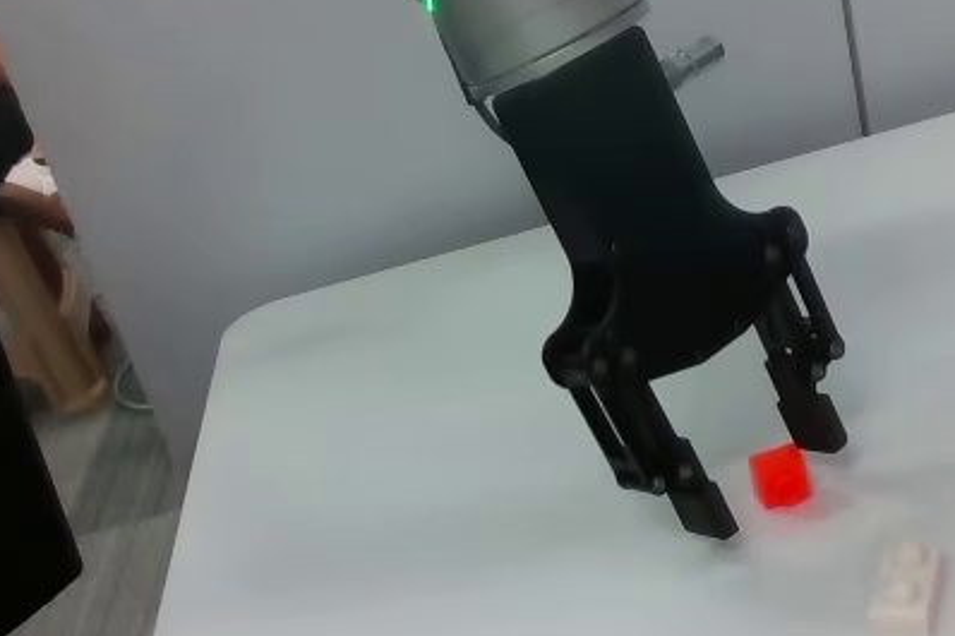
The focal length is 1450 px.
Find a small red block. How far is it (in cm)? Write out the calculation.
Pixel: (783, 476)
Edge pixels: (774, 447), (787, 510)
Size in pixels = sqrt((787 - 774)^2 + (510 - 447)^2) = 64 px
Physical size: about 2.0 cm
Distance = focal length * physical size / size in pixels = 1450 * 2.0 / 64 = 45.3 cm
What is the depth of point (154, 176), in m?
0.74
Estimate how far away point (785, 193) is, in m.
0.66
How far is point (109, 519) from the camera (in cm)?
215.3
